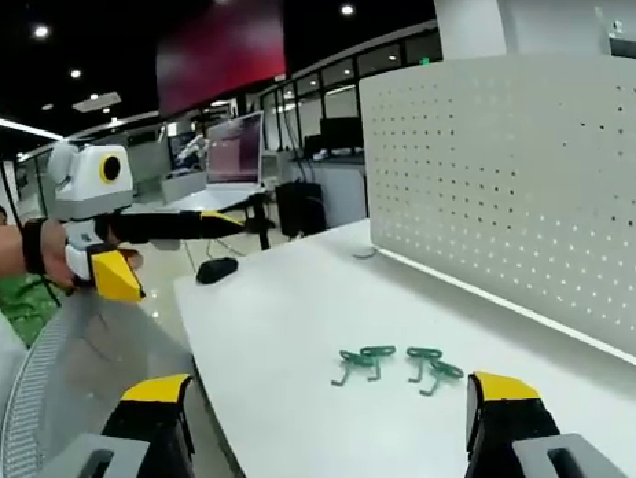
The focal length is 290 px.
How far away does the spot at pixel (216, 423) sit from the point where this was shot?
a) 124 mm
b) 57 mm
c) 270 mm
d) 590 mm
c
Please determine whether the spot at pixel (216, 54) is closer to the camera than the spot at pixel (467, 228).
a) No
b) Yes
a
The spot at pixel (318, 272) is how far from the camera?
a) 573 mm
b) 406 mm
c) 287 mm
a
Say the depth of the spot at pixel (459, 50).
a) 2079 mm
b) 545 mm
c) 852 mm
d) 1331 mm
a
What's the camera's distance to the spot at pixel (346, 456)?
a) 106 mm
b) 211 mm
b
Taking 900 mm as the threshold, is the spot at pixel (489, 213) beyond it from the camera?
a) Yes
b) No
b
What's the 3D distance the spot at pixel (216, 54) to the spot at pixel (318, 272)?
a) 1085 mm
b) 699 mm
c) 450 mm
b
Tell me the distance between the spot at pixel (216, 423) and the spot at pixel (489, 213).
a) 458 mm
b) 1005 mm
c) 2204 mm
a
